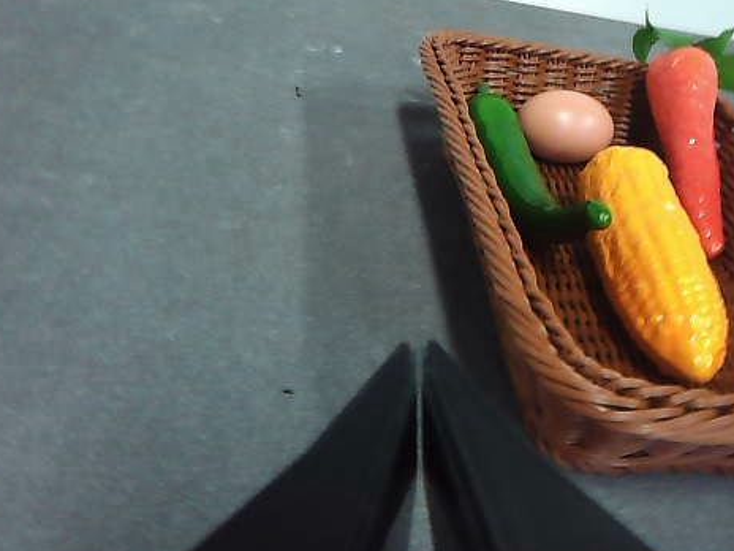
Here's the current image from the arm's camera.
Q: A person stands in front of the camera, facing it. Which of their hands, right or left, is farther from the corn at pixel (649, 255)?
A) right
B) left
A: A)
Q: If the red-orange carrot at pixel (684, 73) were moved to the other side of the green vegetable at pixel (543, 219), which way would it travel in the picture, left or right?
A) left
B) right
A: A)
Q: Is the corn at pixel (649, 255) inside a full-height crop that spans from the image's right edge to the gripper?
A) yes
B) no
A: A)
Q: To tow the red-orange carrot at pixel (684, 73) farther from the peach egg-like ball at pixel (568, 125), which way should the robot drag it, left or right?
A) right
B) left
A: A)
Q: Which vertical edge of the frame is the closest one to the green vegetable at pixel (543, 219), right or left?
A) left
B) right
A: B)
Q: Would the peach egg-like ball at pixel (568, 125) have to move leftward in the picture to reach its centre?
A) no
B) yes
A: B)
